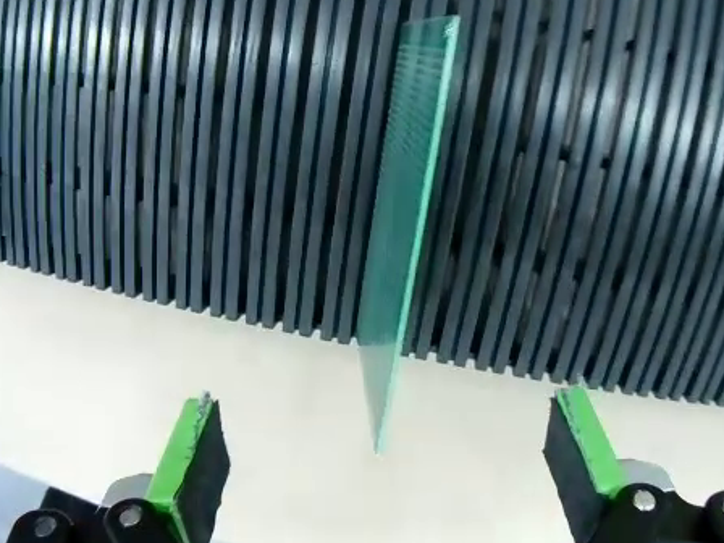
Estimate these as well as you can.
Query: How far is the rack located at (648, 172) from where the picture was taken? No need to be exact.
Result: Approximately 19 cm
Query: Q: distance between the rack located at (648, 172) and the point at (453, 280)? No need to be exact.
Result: Approximately 8 cm
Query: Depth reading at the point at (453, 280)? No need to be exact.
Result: Approximately 22 cm
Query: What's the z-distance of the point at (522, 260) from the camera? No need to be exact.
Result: Approximately 21 cm
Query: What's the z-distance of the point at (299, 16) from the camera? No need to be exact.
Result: Approximately 19 cm
